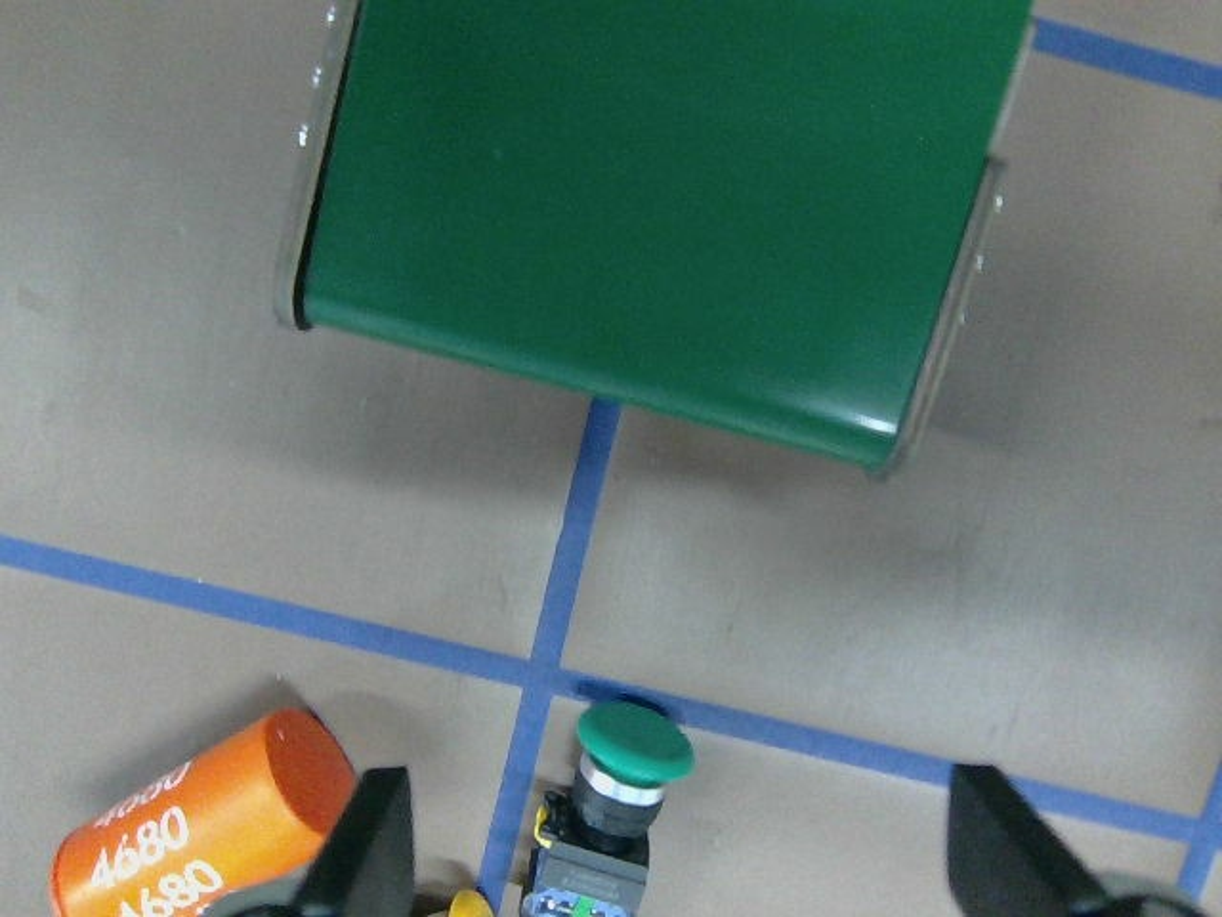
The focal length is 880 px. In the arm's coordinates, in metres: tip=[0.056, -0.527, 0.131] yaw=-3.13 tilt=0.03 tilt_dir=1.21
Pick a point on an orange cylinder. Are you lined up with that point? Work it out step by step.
Orange cylinder: pixel (243, 812)
Spot straight below the gripper: (657, 582)
Gap right in the picture: about -0.122 m
Gap up in the picture: about -0.056 m
Picture right, in the arm's axes = (cos(yaw), sin(yaw)) = (cos(-3.13), sin(-3.13)) = (-1.000, -0.012)
Picture up, in the arm's axes = (-sin(yaw), cos(yaw)) = (0.012, -1.000)
Move = gap right * picture right + gap up * picture up = -0.122 * (-1.000, -0.012) + (-0.056) * (0.012, -1.000) = (0.121, 0.057) m
Goal = tip + move = (0.056, -0.527) + (0.121, 0.057) = (0.177, -0.470) m
Distance to move = sqrt(0.121^2 + 0.057^2) = 0.134 m
Lined up (within 0.02 m)? 0.134 >= 0.02, so no
